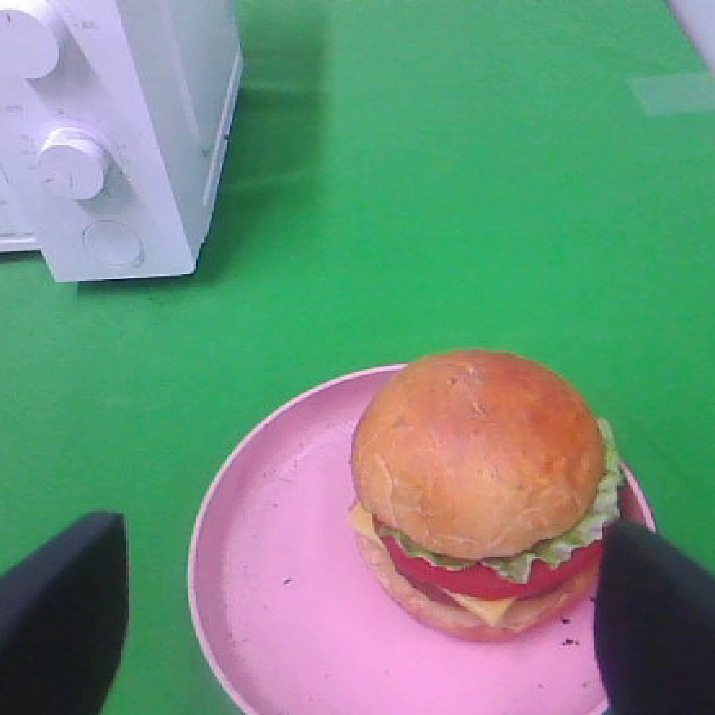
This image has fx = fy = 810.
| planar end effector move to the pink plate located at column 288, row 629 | 34 millimeters left; 180 millimeters down. |
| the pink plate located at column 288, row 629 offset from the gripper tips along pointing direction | 212 millimeters. |
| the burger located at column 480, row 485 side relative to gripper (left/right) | Right. |
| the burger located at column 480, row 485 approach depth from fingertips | 183 millimeters. |
